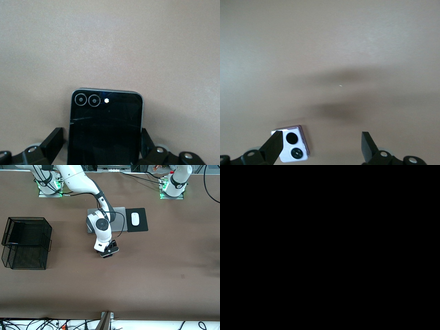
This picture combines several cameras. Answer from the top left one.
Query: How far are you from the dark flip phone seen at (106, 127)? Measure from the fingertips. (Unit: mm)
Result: 31 millimeters
